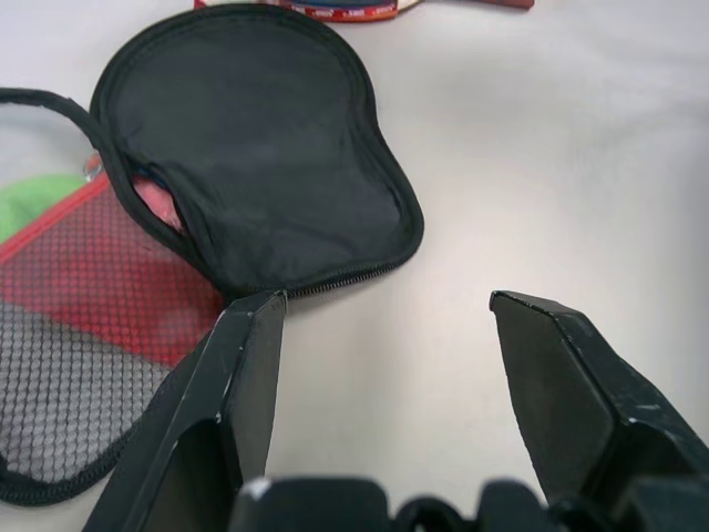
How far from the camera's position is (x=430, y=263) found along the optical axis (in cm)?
22.6

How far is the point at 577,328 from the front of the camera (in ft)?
0.24

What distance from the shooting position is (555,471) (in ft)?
0.24

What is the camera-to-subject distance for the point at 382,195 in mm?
233

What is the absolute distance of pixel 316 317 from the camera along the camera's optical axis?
203 millimetres

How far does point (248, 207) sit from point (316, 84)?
0.10 metres

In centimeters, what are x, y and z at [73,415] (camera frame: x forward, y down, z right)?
(15.9, 5.5, -10.4)

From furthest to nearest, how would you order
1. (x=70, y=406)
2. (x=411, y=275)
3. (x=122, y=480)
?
(x=411, y=275) > (x=70, y=406) > (x=122, y=480)

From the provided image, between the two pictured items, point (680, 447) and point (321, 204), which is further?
point (321, 204)

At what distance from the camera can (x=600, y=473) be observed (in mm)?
62

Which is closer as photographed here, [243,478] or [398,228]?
[243,478]

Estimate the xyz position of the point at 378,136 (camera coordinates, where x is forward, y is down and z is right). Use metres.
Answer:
(0.252, -0.076, 0.013)

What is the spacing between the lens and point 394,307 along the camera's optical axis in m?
0.21

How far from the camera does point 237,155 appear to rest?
0.23 m

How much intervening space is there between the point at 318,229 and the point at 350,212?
2.0 cm

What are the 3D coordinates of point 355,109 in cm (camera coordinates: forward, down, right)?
(26.1, -9.5, 0.0)

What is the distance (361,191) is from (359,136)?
0.127 ft

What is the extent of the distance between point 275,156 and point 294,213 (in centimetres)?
4.0

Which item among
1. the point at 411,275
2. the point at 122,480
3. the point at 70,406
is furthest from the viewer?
the point at 411,275

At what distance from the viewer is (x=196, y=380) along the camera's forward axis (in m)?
0.06

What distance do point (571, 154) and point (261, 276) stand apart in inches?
8.24

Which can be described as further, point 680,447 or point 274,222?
point 274,222

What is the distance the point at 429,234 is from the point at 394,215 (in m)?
0.02
